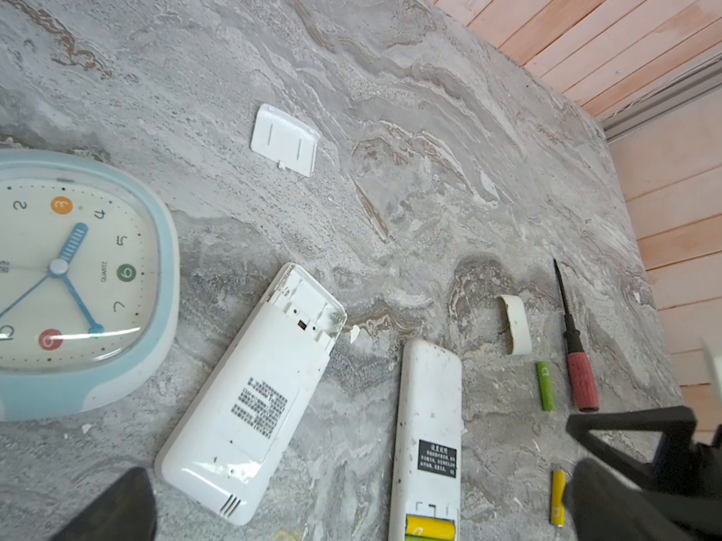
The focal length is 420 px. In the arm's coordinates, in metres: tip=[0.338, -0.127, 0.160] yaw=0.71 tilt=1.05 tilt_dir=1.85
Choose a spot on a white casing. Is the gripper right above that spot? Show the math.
White casing: at (217, 459)
Where the gripper would land: (179, 475)
Error right in the picture ≈ 0.016 m
Error up in the picture ≈ 0.006 m
Picture right, in the arm's axes = (cos(yaw), sin(yaw)) = (cos(0.71), sin(0.71)) = (0.758, 0.652)
Picture up, in the arm's axes = (-sin(yaw), cos(yaw)) = (-0.652, 0.758)
Move = error right × picture right + error up × picture up = 0.016 × (0.758, 0.652) + 0.006 × (-0.652, 0.758) = (0.008, 0.015) m
Goal = tip + move = (0.338, -0.127) + (0.008, 0.015) = (0.346, -0.112) m
Length of the move = √(0.008² + 0.015²) = 0.017 m
Lined up (within 0.02 m)? 0.017 < 0.02, so yes
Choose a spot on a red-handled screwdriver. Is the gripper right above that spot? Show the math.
Red-handled screwdriver: at (583, 383)
Where the gripper would land: (179, 475)
Error right in the picture ≈ 0.390 m
Error up in the picture ≈ 0.069 m
Picture right, in the arm's axes = (cos(yaw), sin(yaw)) = (cos(0.71), sin(0.71)) = (0.758, 0.652)
Picture up, in the arm's axes = (-sin(yaw), cos(yaw)) = (-0.652, 0.758)
Move = error right × picture right + error up × picture up = 0.390 × (0.758, 0.652) + 0.069 × (-0.652, 0.758) = (0.251, 0.307) m
Goal = tip + move = (0.338, -0.127) + (0.251, 0.307) = (0.589, 0.180) m
Length of the move = √(0.251² + 0.307²) = 0.397 m
Lined up (within 0.02 m)? 0.397 ≥ 0.02, so no
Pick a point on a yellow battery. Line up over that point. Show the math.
Yellow battery: at (421, 526)
Where the gripper would land: (179, 475)
Error right in the picture ≈ 0.153 m
Error up in the picture ≈ -0.030 m
Picture right, in the arm's axes = (cos(yaw), sin(yaw)) = (cos(0.71), sin(0.71)) = (0.758, 0.652)
Picture up, in the arm's axes = (-sin(yaw), cos(yaw)) = (-0.652, 0.758)
Move = error right × picture right + error up × picture up = 0.153 × (0.758, 0.652) + (-0.030) × (-0.652, 0.758) = (0.136, 0.077) m
Goal = tip + move = (0.338, -0.127) + (0.136, 0.077) = (0.474, -0.050) m
Length of the move = √(0.136² + 0.077²) = 0.156 m
Lined up before moving (within 0.02 m)? 0.156 ≥ 0.02, so no
